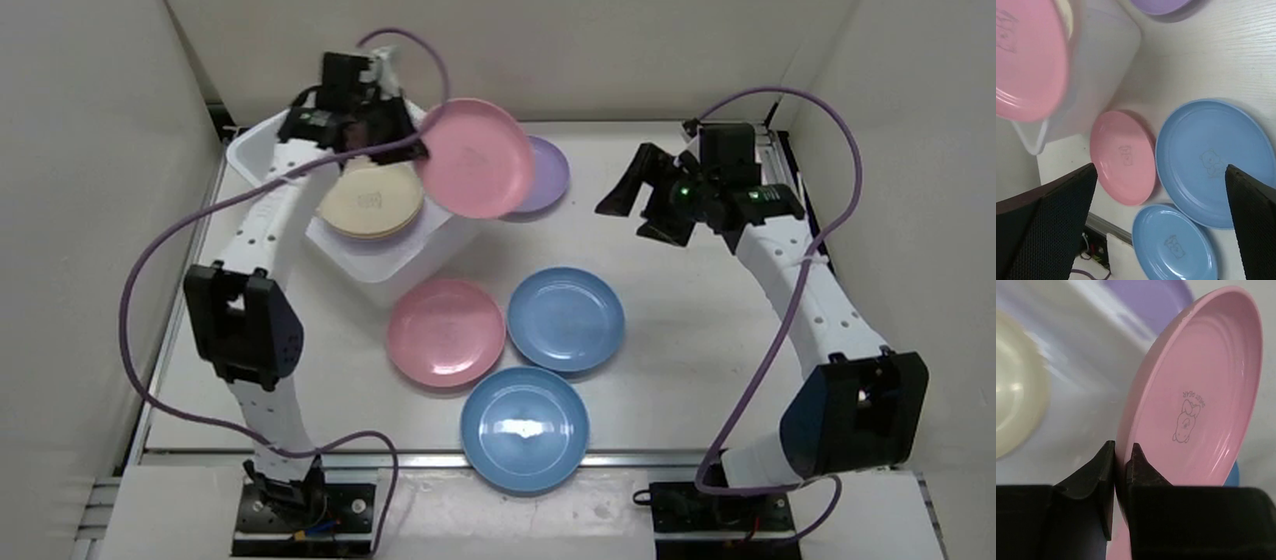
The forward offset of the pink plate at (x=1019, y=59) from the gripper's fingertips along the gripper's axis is 0.162 m.
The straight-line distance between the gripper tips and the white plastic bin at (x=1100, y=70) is 0.272 m.
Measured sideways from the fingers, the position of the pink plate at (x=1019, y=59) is 0.173 m left.
